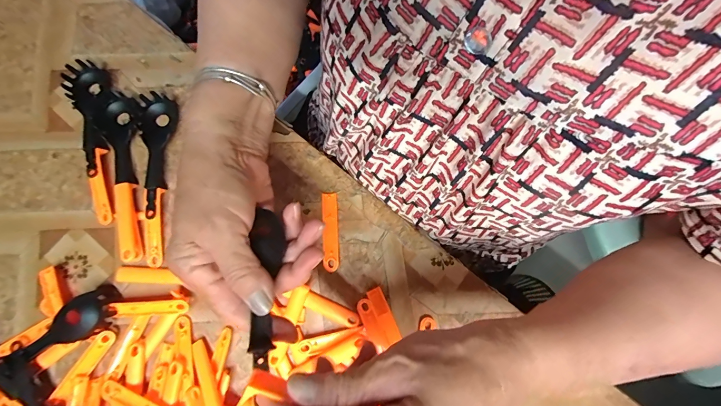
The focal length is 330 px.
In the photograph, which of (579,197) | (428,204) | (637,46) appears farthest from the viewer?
(428,204)

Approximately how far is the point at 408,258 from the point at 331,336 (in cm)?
10.2

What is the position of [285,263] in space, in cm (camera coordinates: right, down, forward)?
(-5.3, 4.2, 23.1)

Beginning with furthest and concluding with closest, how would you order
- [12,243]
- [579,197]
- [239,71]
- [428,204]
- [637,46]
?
[12,243], [428,204], [239,71], [579,197], [637,46]

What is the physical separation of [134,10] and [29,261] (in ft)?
0.949

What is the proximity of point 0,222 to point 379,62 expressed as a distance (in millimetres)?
402

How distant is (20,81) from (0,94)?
23mm

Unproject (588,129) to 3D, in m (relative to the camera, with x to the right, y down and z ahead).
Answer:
(0.118, -0.038, 0.170)

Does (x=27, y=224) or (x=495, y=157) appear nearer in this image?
(x=495, y=157)

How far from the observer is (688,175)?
0.542 ft

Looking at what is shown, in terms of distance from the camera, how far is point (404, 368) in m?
0.169

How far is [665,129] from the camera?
154 mm

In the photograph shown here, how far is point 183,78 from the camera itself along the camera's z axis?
36.1 centimetres

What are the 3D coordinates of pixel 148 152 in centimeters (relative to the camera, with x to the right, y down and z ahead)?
(-21.5, -5.1, 33.3)

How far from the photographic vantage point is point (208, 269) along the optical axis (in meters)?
0.207

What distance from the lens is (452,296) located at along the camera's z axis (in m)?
0.311

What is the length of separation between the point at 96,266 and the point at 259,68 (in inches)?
9.81

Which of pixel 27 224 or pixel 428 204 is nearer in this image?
pixel 428 204

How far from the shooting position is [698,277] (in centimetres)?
21.4

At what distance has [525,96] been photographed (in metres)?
0.175

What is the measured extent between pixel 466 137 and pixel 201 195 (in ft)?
0.561

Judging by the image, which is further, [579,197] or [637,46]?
[579,197]

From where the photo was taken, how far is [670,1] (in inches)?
5.00
